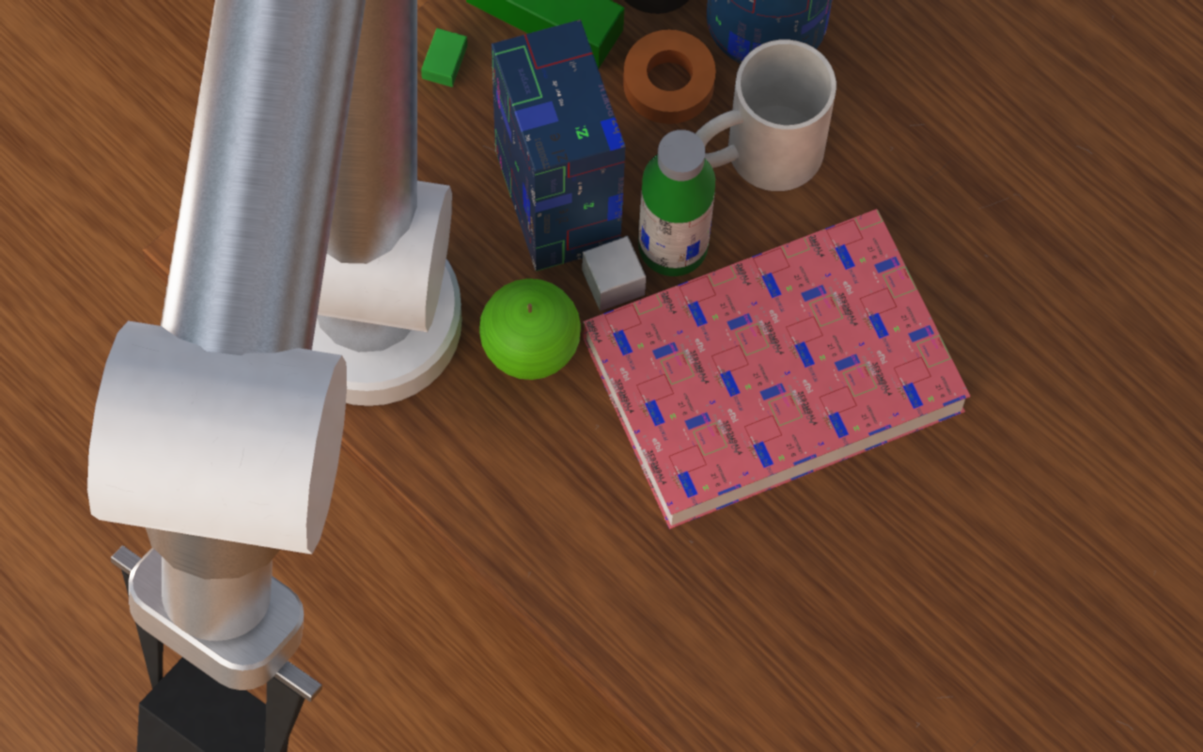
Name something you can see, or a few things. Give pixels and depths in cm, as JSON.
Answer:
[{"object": "block", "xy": [444, 57], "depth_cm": 219.5}, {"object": "cube", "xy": [614, 273], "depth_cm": 211.8}]

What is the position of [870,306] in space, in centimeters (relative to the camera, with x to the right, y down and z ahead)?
(18.0, -4.6, 211.6)

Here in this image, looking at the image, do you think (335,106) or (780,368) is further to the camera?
(780,368)

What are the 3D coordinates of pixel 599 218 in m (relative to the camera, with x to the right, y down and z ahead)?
(-0.002, -0.104, 2.104)

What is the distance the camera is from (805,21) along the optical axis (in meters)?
2.15

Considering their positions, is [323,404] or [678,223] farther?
[678,223]

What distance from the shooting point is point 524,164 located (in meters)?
2.04

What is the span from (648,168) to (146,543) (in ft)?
3.76

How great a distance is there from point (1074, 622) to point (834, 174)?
354 mm

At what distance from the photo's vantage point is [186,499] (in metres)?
1.44

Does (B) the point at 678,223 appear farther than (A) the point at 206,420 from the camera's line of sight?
Yes

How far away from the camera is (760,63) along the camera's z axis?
6.987 ft

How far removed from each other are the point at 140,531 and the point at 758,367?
1125 mm

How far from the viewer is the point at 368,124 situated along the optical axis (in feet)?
6.10

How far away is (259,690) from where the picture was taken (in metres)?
3.01

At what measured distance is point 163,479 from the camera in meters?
1.44

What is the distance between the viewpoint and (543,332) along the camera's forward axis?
2074mm

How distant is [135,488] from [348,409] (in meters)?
0.67
